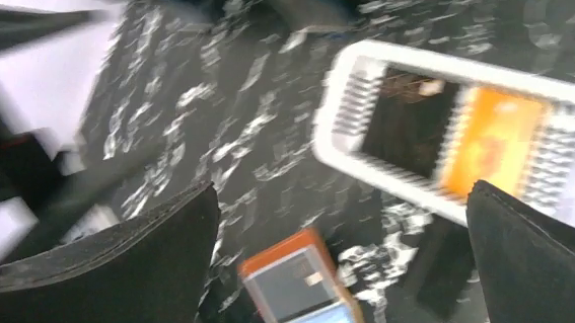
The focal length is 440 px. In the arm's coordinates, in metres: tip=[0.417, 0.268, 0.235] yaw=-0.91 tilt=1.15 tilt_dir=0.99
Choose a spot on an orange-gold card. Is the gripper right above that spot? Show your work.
Orange-gold card: at (500, 126)
Going straight down, the gripper lands at: (517, 194)
Error right in the image ≈ -0.004 m
Error up in the image ≈ 0.050 m
Image right, in the arm's axes = (cos(yaw), sin(yaw)) = (cos(-0.91), sin(-0.91)) = (0.614, -0.790)
Image up, in the arm's axes = (-sin(yaw), cos(yaw)) = (0.790, 0.614)
Move = error right * image right + error up * image up = -0.004 * (0.614, -0.790) + 0.050 * (0.790, 0.614) = (0.037, 0.034) m
New position = tip + move = (0.417, 0.268) + (0.037, 0.034) = (0.454, 0.302) m
Length of the move = sqrt(0.037^2 + 0.034^2) = 0.050 m
Lined up (within 0.02 m)? 0.050 >= 0.02, so no
